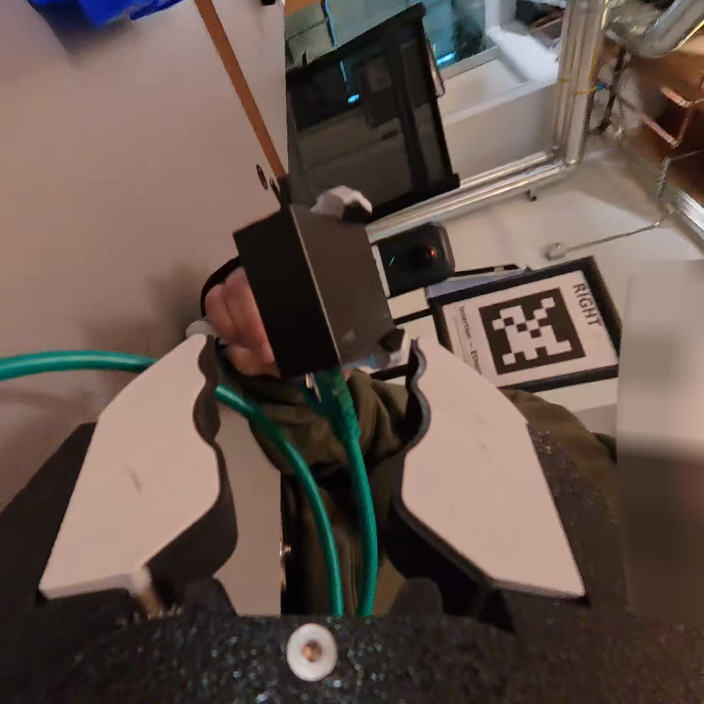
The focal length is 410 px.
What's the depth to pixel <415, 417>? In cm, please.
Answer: 10.0 centimeters
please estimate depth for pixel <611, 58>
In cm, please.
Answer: 369.9 centimeters
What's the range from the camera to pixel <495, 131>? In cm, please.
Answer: 402.4 centimeters
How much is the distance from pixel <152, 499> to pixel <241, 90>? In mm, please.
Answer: 643 millimeters
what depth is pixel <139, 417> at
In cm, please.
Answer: 8.6 centimeters
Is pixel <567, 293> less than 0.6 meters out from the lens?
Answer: no
